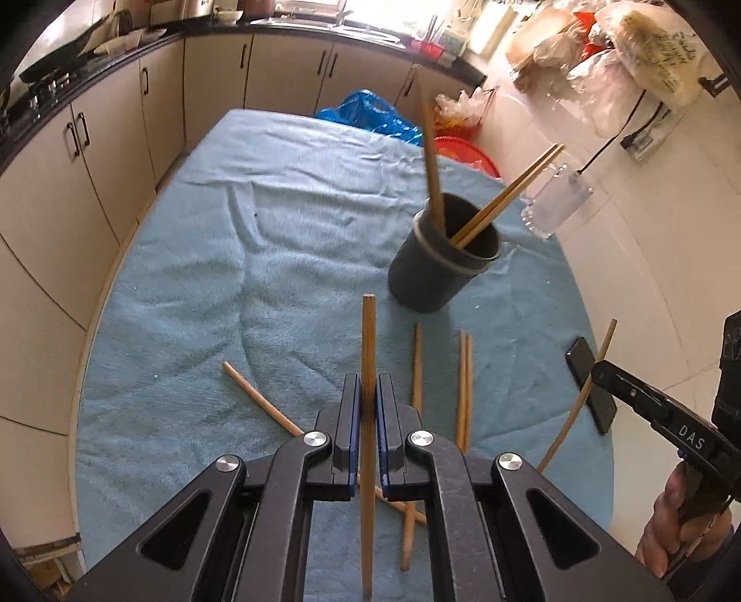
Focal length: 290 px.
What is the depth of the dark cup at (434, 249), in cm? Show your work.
Real size: about 7.1 cm
Opposite edges: (413, 224), (464, 284)
Size in pixels = sqrt((464 - 413)^2 + (284 - 224)^2) = 79 px
Distance from the camera = focal length * real size / size in pixels = 290 * 7.1 / 79 = 26.1 cm
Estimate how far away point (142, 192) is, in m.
0.915
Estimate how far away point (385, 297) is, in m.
0.293
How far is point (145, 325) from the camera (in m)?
0.195
